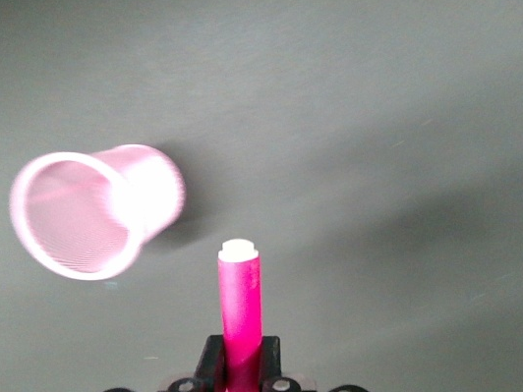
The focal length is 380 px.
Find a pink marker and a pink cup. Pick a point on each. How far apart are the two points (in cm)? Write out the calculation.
Pink marker: pixel (241, 305), depth ~ 13.8 cm
Pink cup: pixel (87, 211), depth ~ 31.8 cm
Difference across the image ~ 14.8 cm
Depth difference = 31.8 - 13.8 = 18.0 cm
Distance = sqrt(difference across the image**2 + depth difference**2) = sqrt(14.8**2 + 18.0**2) = 23.3 cm
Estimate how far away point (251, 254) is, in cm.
13.8
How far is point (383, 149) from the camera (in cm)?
30.6
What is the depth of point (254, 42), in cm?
29.3
